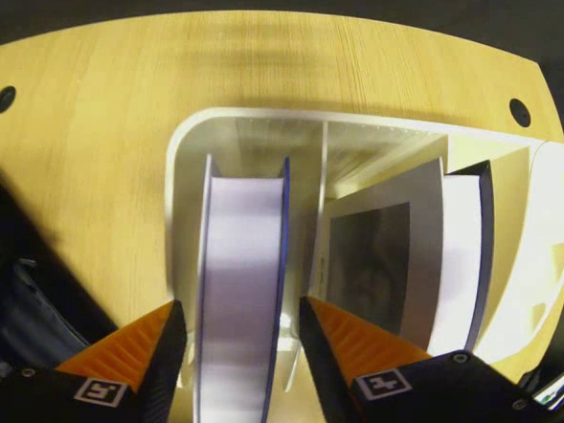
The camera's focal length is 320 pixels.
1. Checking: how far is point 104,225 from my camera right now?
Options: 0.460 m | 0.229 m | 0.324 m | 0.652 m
0.324 m
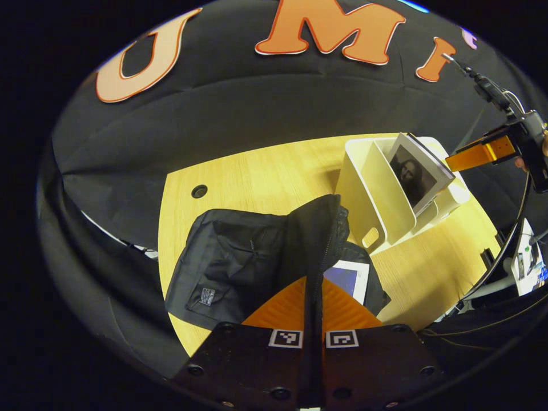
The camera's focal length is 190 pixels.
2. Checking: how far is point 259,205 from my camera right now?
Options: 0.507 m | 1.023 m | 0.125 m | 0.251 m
0.507 m
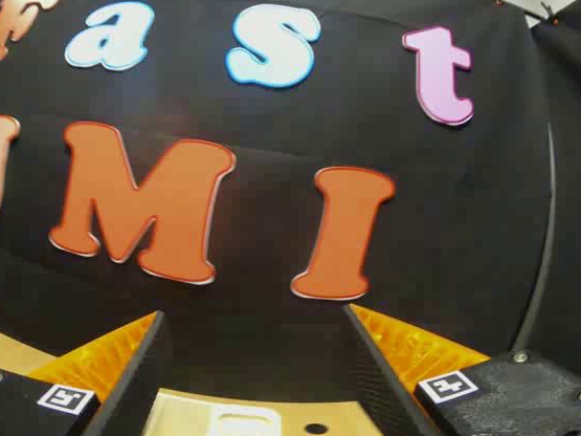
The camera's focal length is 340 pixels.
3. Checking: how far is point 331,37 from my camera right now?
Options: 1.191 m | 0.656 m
0.656 m
